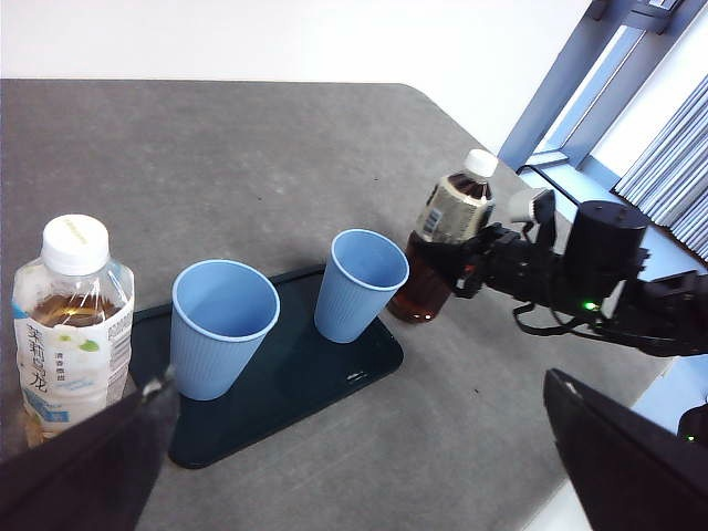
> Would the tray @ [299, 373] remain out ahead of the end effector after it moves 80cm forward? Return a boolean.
false
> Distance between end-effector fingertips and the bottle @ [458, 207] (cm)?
Estimated at 39.5cm.
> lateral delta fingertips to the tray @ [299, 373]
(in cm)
Estimate: 6.4cm left.
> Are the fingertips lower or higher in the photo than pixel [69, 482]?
In the photo, the fingertips appear higher than pixel [69, 482].
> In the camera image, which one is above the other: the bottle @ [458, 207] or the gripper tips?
In the camera image, the bottle @ [458, 207] is above the gripper tips.
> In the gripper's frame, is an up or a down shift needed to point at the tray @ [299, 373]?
The gripper should go down.
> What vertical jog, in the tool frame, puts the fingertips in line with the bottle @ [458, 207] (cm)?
It's 4.8cm down in the gripper's frame.
